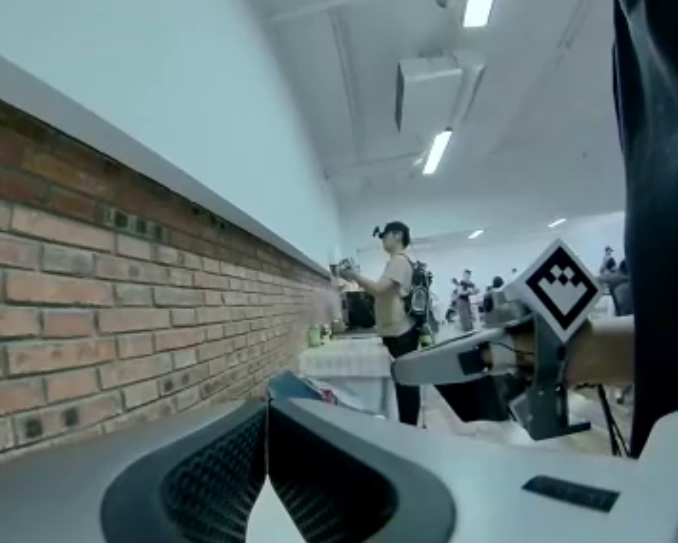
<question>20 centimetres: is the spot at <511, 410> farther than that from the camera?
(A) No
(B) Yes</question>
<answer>(B)</answer>
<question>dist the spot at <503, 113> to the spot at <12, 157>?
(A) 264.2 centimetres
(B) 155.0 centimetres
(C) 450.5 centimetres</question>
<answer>(C)</answer>
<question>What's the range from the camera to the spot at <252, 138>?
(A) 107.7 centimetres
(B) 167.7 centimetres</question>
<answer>(A)</answer>
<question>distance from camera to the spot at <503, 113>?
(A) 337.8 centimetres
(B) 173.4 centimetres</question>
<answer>(A)</answer>
